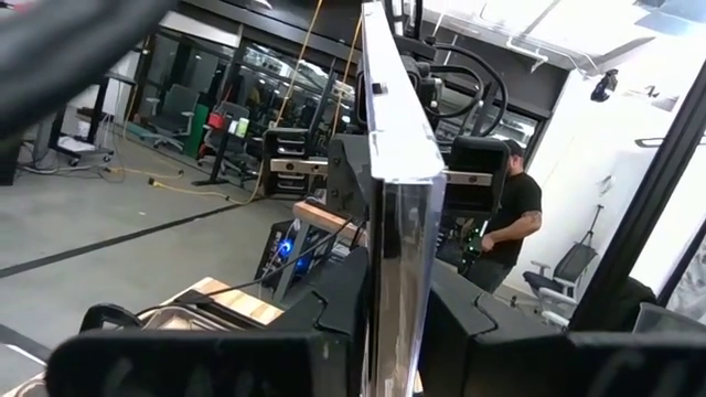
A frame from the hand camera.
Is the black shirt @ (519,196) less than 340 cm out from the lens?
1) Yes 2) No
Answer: 1
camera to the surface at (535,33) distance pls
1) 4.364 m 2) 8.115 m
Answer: 1
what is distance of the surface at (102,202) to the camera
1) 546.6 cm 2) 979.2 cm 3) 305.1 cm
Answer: 3
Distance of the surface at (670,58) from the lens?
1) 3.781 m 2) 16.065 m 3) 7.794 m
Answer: 1
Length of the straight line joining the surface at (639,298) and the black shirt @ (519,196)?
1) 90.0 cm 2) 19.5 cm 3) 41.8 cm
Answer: 1
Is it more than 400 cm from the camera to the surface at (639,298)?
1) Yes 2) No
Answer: 2
